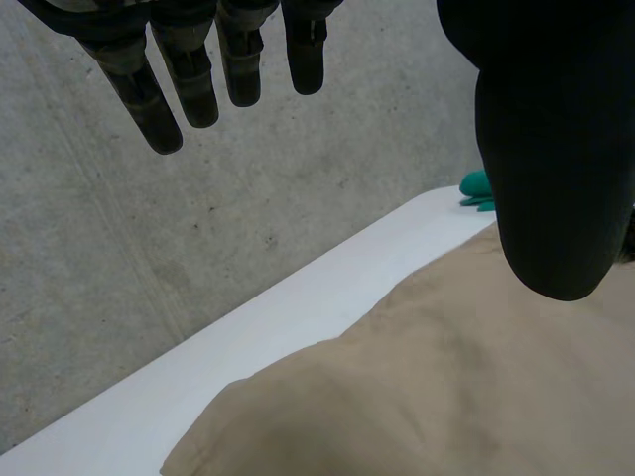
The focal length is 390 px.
z offset the point at (77,393) from the point at (89,429) = 8.2 cm
the point at (279,106) depth = 72.1 cm
the point at (76,161) range from camera = 52.9 cm
the point at (51,206) depth from viewpoint = 51.0 cm
camera range to the point at (457,58) = 105.5 cm
camera range to the point at (179,223) = 60.9 cm
the point at (51,206) to the point at (457,58) straight line = 102.1 cm
